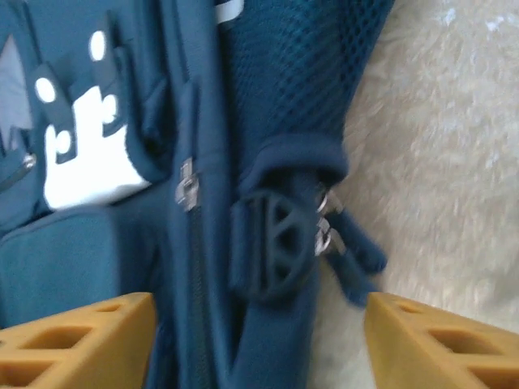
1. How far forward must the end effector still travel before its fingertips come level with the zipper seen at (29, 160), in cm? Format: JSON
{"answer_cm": 14.5}
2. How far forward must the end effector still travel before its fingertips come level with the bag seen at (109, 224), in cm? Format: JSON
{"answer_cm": 5.5}
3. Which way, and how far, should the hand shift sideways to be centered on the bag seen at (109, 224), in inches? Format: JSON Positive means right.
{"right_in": -2.7}
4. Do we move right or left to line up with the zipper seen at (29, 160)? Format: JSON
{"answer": "left"}
